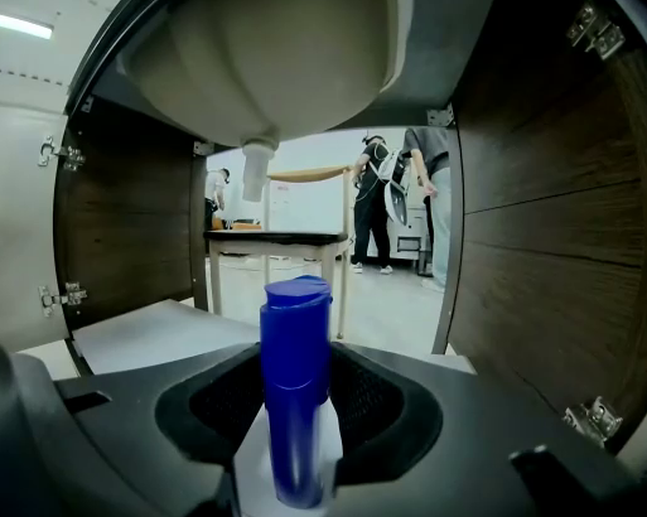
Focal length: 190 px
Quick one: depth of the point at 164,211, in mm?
437 mm
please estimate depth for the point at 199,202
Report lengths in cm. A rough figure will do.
55 cm
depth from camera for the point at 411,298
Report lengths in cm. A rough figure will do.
133 cm
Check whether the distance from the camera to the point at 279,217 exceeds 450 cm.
No
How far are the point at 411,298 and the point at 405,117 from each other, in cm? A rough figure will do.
121 cm
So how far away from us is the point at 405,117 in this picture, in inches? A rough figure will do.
15 in
